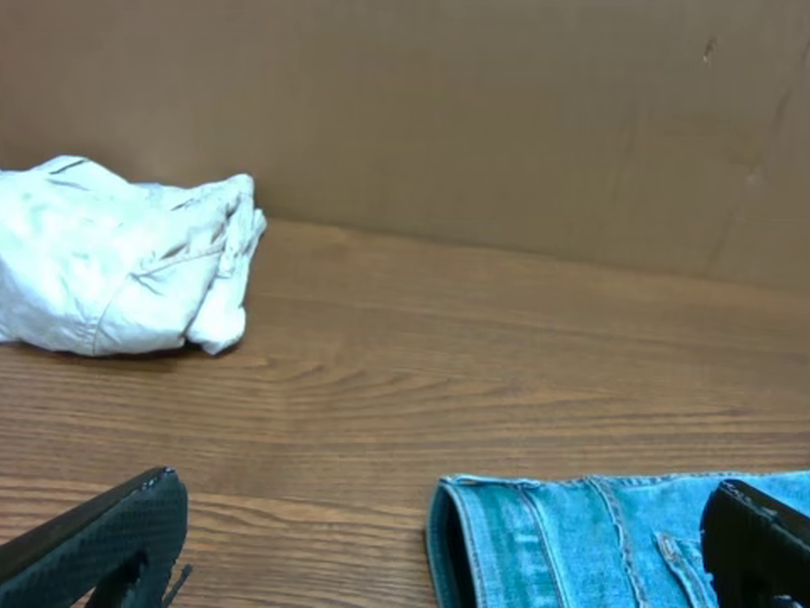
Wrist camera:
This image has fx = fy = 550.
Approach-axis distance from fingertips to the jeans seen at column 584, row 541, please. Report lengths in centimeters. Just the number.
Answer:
10.9
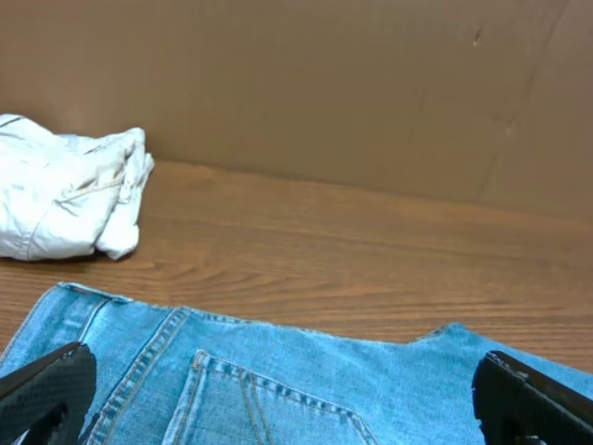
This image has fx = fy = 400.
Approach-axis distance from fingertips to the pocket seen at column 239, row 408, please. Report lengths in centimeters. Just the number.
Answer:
10.6
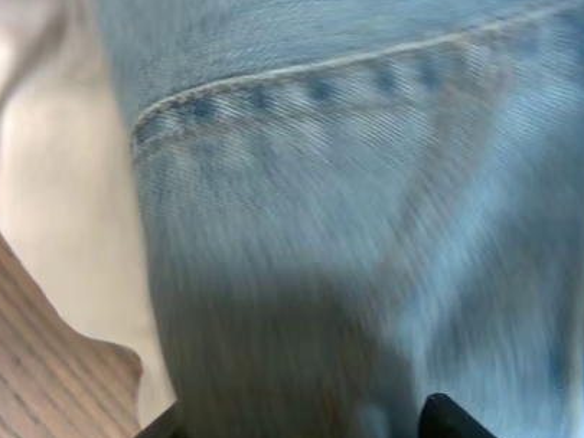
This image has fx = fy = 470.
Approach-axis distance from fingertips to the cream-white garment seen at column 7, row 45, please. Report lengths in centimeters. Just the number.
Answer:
8.3
